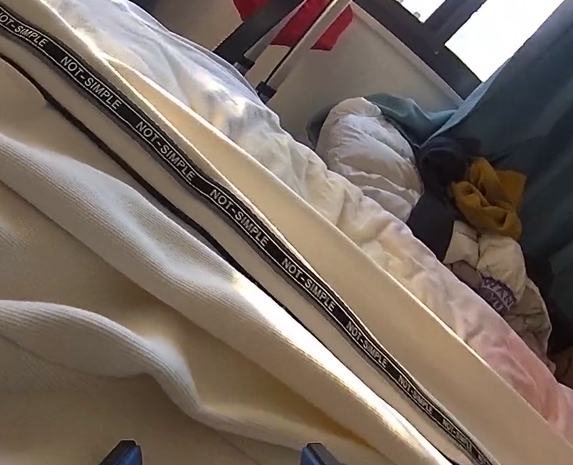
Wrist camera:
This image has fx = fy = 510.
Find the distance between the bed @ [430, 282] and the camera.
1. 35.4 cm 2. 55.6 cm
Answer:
2
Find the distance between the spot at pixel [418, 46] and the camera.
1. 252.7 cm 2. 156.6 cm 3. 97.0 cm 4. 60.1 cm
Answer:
2
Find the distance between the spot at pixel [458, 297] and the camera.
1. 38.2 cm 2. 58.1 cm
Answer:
2
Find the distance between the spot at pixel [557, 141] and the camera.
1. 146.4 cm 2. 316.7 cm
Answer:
1
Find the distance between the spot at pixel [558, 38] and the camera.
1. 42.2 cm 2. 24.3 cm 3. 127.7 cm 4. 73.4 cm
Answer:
3
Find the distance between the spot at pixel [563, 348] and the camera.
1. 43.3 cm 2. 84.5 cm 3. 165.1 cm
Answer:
3
